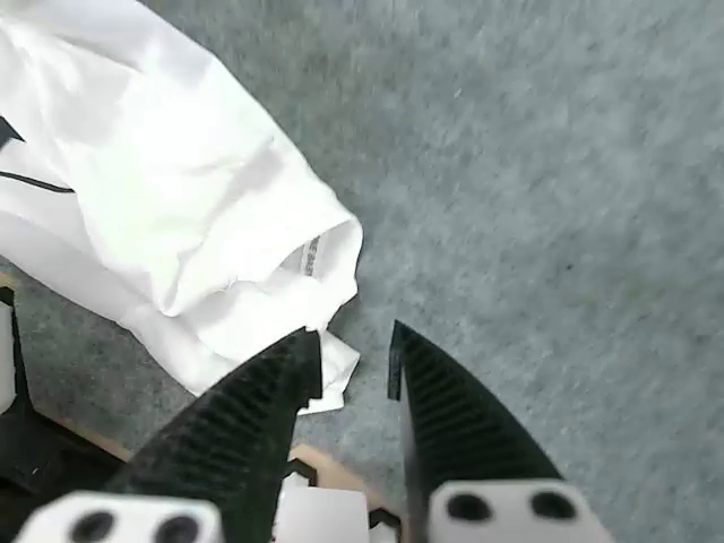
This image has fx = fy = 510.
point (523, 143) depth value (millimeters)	244
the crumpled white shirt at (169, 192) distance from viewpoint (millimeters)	252
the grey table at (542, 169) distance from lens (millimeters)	245
